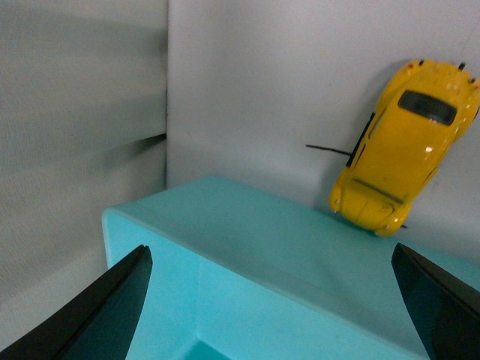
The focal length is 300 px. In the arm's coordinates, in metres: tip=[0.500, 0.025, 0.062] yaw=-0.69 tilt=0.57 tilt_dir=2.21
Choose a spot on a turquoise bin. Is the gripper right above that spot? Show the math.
Turquoise bin: at (262, 277)
Spot straight below the gripper: (347, 160)
Gap right in the image ≈ -0.010 m
Gap up in the image ≈ -0.030 m
Image right, in the arm's axes = (cos(yaw), sin(yaw)) = (cos(-0.69), sin(-0.69)) = (0.771, -0.637)
Image up, in the arm's axes = (-sin(yaw), cos(yaw)) = (0.637, 0.771)
Move = gap right × image right + gap up × image up = -0.010 × (0.771, -0.637) + (-0.030) × (0.637, 0.771) = (-0.027, -0.017) m
Target = tip + move = (0.500, 0.025) + (-0.027, -0.017) = (0.473, 0.008) m
Distance to move = √((-0.027)² + (-0.017)²) = 0.032 m
Lined up (within 0.02 m)? 0.032 ≥ 0.02, so no
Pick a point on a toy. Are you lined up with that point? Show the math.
Toy: at (427, 105)
Spot straight below the gripper: (347, 160)
Gap right in the image ≈ 0.037 m
Gap up in the image ≈ 0.042 m
Image right, in the arm's axes = (cos(yaw), sin(yaw)) = (cos(-0.69), sin(-0.69)) = (0.771, -0.637)
Image up, in the arm's axes = (-sin(yaw), cos(yaw)) = (0.637, 0.771)
Move = gap right × image right + gap up × image up = 0.037 × (0.771, -0.637) + 0.042 × (0.637, 0.771) = (0.055, 0.009) m
Target = tip + move = (0.500, 0.025) + (0.055, 0.009) = (0.555, 0.034) m
Distance to move = √(0.055² + 0.009²) = 0.056 m
Lined up (within 0.02 m)? 0.056 ≥ 0.02, so no
